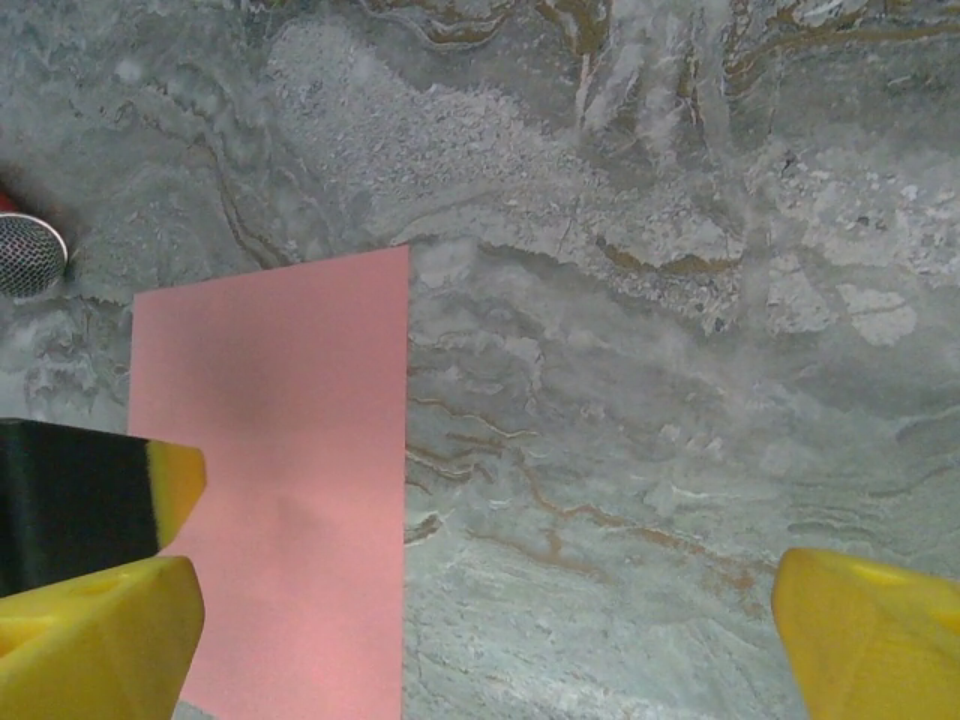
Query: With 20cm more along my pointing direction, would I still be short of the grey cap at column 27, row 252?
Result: yes
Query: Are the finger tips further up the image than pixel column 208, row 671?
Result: yes
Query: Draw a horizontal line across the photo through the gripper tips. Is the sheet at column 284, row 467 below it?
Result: no
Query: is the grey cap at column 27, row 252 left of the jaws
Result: yes
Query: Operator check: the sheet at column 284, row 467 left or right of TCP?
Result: left
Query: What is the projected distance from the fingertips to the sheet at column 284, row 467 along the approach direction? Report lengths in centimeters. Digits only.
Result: 13.0
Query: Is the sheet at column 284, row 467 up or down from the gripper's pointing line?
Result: down
